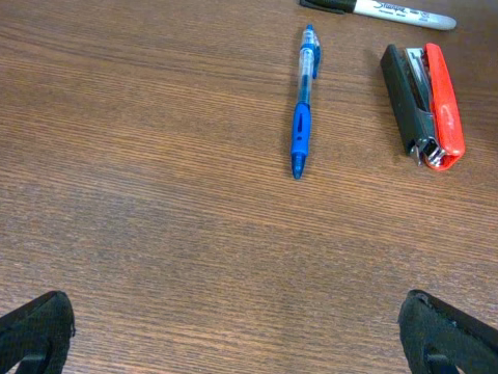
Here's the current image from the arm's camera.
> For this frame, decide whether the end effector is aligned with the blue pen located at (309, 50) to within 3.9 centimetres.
No
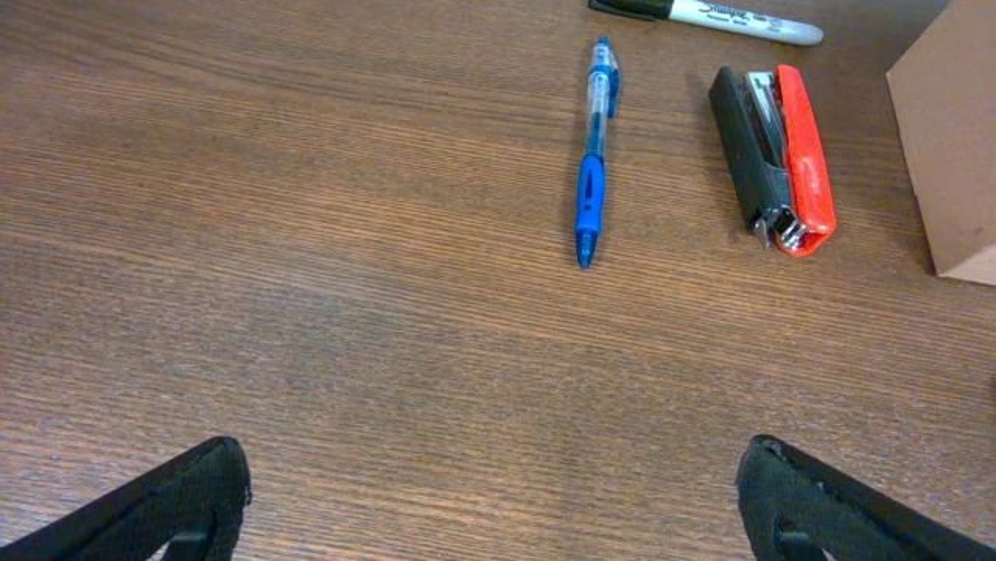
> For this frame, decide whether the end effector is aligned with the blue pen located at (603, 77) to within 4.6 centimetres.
No
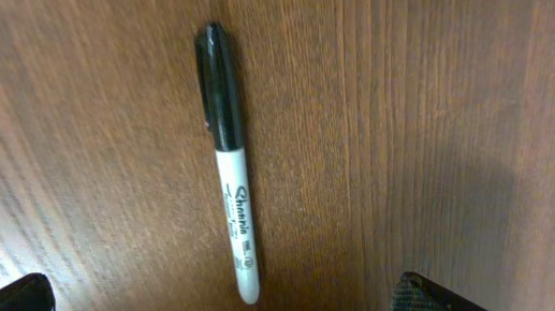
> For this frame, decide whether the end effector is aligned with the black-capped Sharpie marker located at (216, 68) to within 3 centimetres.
No
